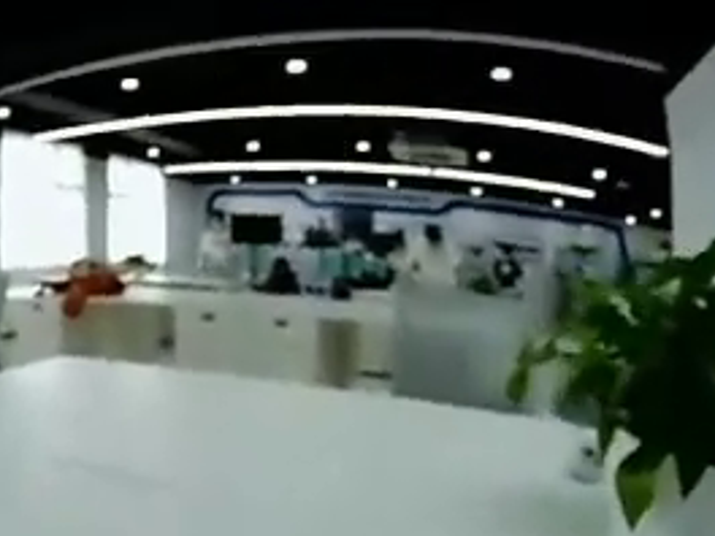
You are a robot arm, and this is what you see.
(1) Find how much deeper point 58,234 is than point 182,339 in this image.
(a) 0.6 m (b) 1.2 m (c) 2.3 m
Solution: (c)
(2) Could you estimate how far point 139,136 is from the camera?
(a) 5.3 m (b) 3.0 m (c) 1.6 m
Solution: (a)
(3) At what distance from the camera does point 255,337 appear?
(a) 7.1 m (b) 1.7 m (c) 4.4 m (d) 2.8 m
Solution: (d)
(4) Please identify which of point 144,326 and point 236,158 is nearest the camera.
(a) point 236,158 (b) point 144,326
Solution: (b)
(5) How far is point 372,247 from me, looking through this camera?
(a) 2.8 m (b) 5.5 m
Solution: (b)
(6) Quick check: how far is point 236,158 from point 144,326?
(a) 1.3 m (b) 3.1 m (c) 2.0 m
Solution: (b)
